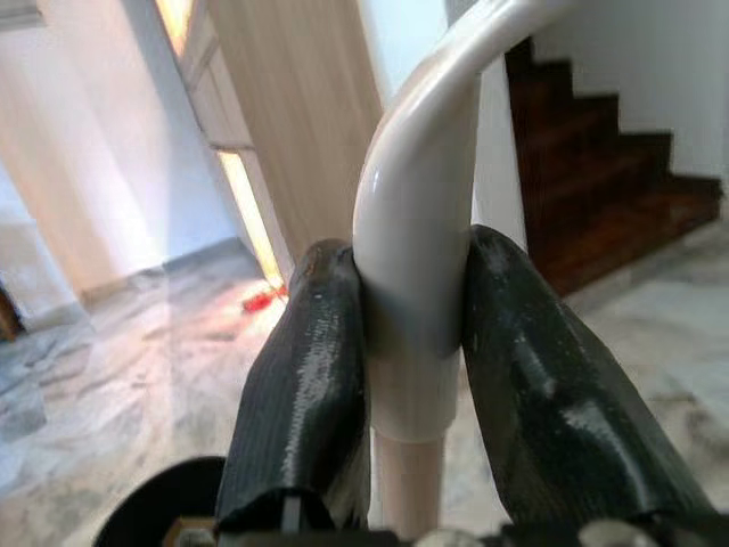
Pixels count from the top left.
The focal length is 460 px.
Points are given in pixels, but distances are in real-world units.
**How far is point (440, 136) to point (437, 228)?**
Somewhere around 15 mm.

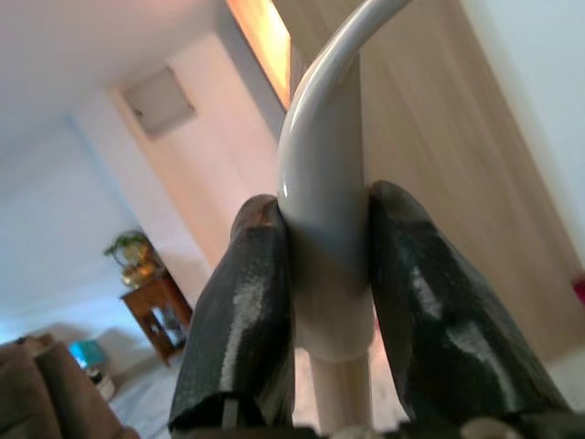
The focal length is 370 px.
**How far is point (558, 183) to point (339, 112)?**
Somewhere around 1082 mm.

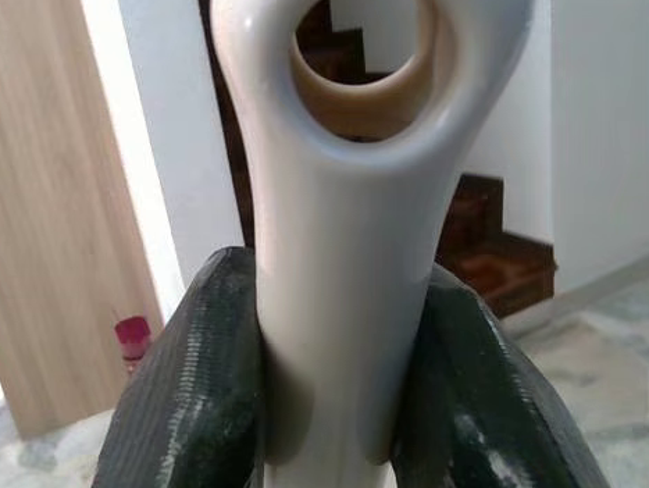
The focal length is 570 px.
**How far is point (306, 307) to point (331, 442)?**
Somewhere around 21 mm.

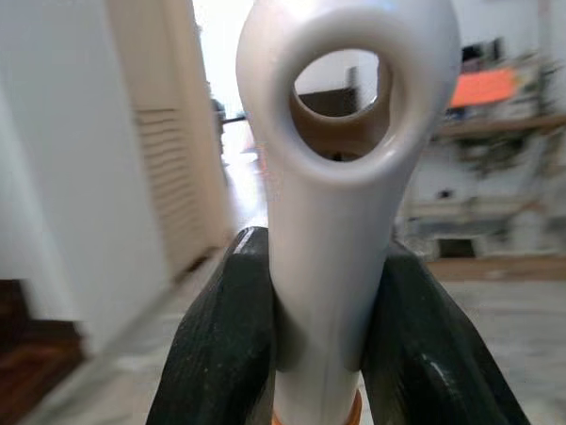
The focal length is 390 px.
**How far is point (330, 332) to point (328, 358)?**
Somewhere around 9 mm.

